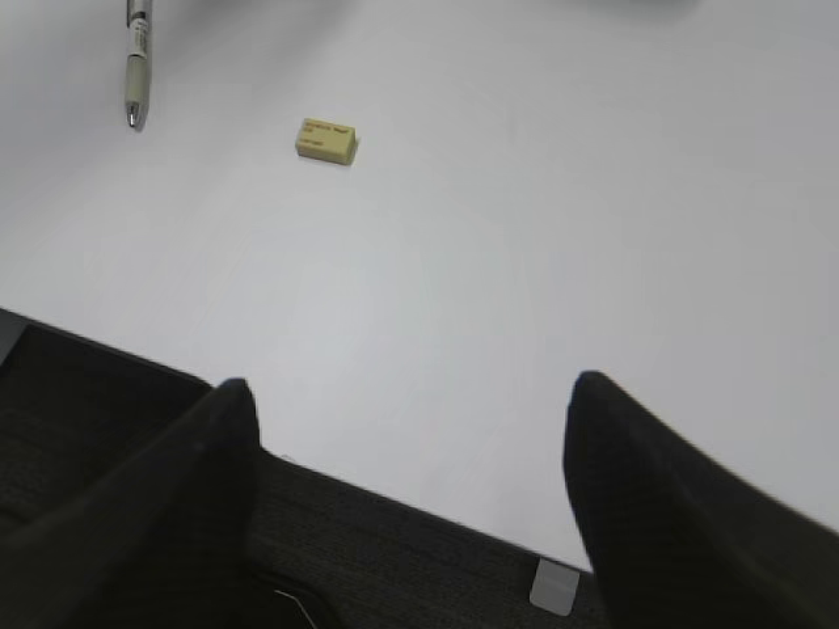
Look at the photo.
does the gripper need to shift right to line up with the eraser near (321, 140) no
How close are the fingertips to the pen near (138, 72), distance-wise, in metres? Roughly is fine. Looks like 0.37 m.
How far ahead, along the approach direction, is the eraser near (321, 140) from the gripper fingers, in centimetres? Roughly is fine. 29 cm or so.
